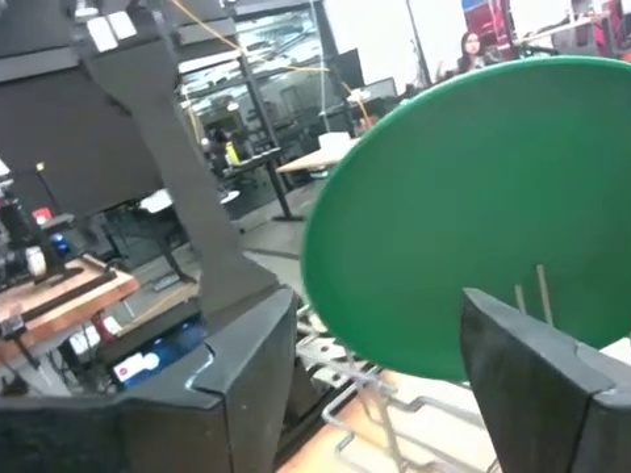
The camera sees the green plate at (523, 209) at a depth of 24.3 centimeters.
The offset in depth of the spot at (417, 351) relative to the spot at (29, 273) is -163.2 centimeters.
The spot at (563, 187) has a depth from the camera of 23.2 centimeters.
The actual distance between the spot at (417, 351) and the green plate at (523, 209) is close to 11.8 centimeters.
